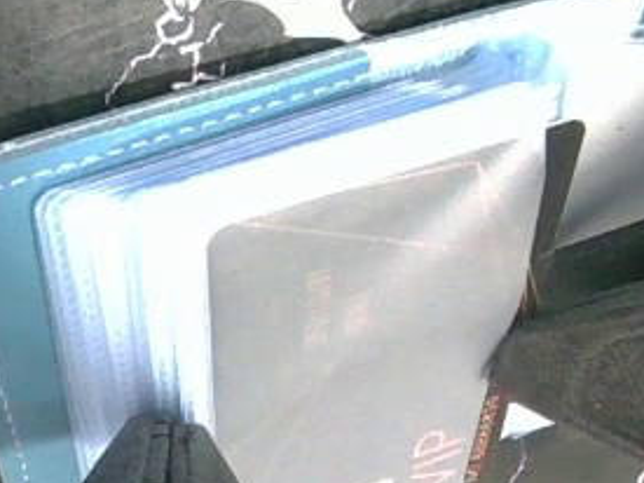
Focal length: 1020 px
Query: Please verify whether the lens is less than 19 cm from the point at <546, 26>.
Result: Yes.
Query: What distance separates the point at <481, 24> from the camera in cm?
Result: Roughly 14 cm.
Query: What is the Euclidean distance between the point at <73, 298> and the point at <108, 158> in cm?
Result: About 2 cm apart.
Query: How far away does the point at <12, 165> sit from the point where this was shot in cm?
Result: Close to 12 cm.
Query: Does the point at <73, 298> lie beyond 6 cm of the camera?
Result: Yes.
Query: How far does the camera sit from the point at <289, 174> in cm?
Result: About 12 cm from the camera.
Query: Say the depth of the point at <108, 158>. Use cm.
Result: That's 12 cm.
Query: The point at <289, 174> to the point at <546, 26>, how far in cm?
Result: About 4 cm.
